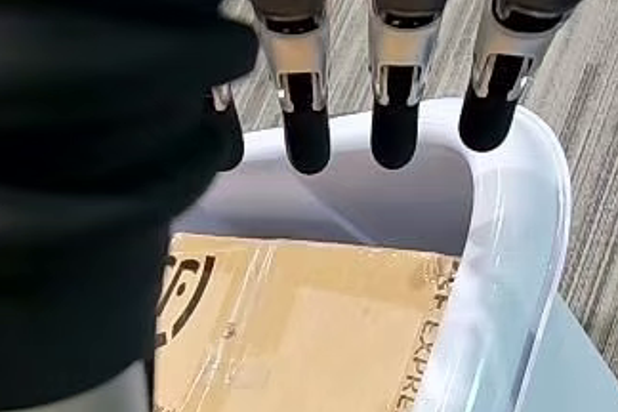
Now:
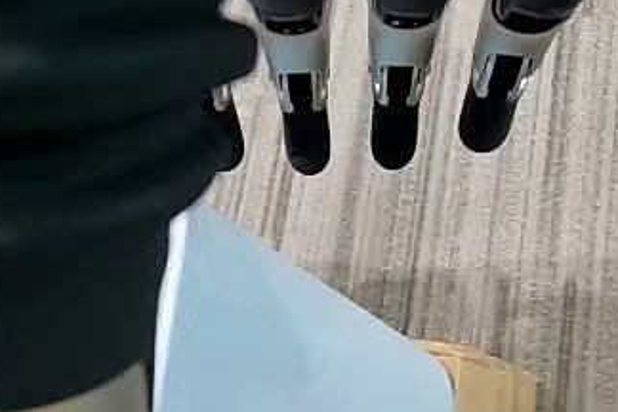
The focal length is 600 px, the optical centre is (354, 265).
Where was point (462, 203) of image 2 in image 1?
out of view
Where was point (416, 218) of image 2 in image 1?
[605, 261]
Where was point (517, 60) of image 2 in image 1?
on the gripper
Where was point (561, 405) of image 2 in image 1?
out of view
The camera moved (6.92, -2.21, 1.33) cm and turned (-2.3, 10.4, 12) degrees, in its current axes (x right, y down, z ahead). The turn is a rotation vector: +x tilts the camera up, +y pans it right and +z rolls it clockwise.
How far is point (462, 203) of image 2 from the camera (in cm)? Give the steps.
Same point in image 1: out of view, so can't triangulate
Depth ≈ 63.9 cm
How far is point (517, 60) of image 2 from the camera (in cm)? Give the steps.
Same point in image 1: it moves with the camera, so can't triangulate
Depth ≈ 14.1 cm
